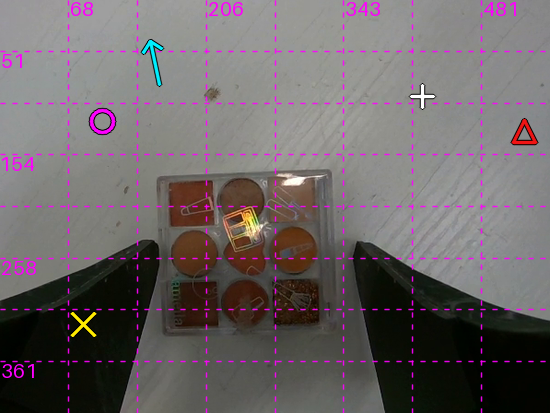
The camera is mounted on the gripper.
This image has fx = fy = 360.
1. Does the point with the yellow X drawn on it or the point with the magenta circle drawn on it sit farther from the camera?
The point with the magenta circle drawn on it.
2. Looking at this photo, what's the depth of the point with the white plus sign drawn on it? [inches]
Roughly 6.0 inches.
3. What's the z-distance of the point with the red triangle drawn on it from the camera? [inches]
Roughly 5.9 inches.
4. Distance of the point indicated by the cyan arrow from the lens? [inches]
Roughly 6.1 inches.
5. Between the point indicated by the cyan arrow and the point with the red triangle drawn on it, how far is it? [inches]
Roughly 6.4 inches.
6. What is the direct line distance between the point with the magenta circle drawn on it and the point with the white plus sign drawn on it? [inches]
Roughly 5.4 inches.
